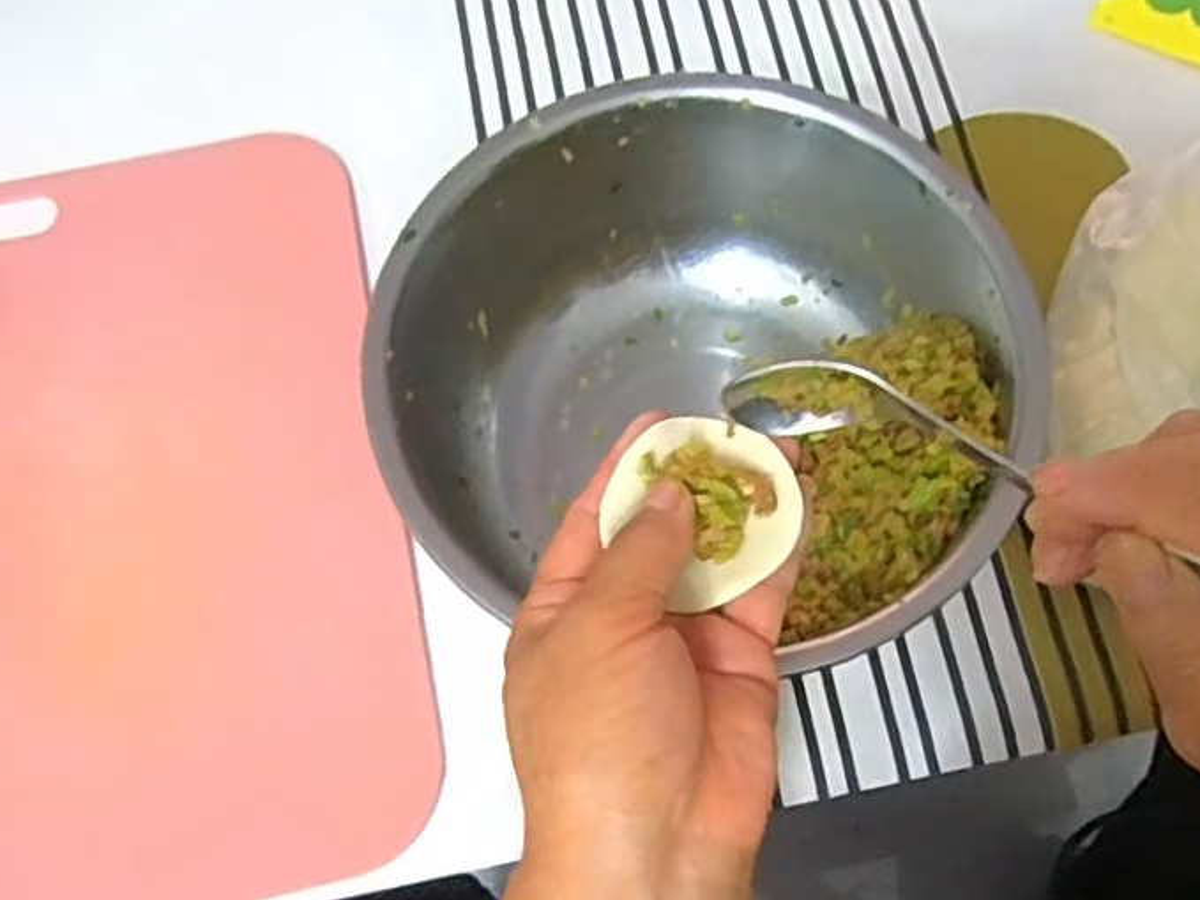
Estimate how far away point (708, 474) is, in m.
0.272
